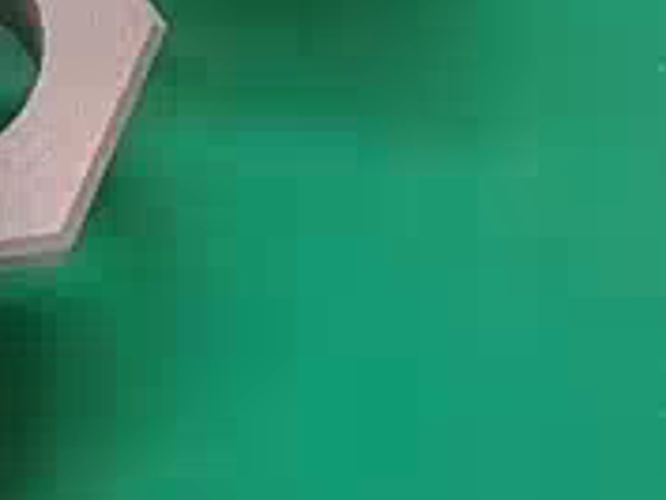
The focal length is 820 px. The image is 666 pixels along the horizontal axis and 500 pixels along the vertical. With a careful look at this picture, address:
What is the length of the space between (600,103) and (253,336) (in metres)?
0.196

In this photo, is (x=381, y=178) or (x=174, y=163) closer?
(x=174, y=163)

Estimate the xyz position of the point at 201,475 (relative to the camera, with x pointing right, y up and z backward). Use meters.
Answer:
(-0.041, -0.070, -0.255)

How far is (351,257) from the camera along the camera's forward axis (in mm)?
292

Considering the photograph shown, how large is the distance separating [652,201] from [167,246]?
0.223m

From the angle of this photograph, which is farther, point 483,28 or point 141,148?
point 483,28

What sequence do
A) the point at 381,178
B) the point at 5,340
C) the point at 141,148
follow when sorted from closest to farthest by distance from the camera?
1. the point at 5,340
2. the point at 141,148
3. the point at 381,178

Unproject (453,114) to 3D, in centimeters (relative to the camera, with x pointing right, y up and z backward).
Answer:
(4.8, 5.4, -32.4)

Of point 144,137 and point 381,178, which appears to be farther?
point 381,178

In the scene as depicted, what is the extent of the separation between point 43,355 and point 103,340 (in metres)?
0.018

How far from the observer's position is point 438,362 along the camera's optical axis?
0.301 metres

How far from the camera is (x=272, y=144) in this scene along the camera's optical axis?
285 mm

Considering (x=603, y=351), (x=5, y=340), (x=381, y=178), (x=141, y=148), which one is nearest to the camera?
(x=5, y=340)

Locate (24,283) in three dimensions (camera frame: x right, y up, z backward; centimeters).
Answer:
(-9.2, -1.0, -24.0)

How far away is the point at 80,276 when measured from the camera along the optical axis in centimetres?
24.8

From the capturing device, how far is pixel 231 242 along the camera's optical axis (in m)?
0.272

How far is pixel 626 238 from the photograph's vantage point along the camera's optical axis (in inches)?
13.96

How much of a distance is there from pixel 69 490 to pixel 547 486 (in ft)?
0.579

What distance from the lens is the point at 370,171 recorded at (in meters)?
0.301

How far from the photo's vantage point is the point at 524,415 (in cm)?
31.4

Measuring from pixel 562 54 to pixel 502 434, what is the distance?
0.167 metres

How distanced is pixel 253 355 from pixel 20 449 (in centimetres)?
7.6

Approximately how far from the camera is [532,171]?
337 millimetres
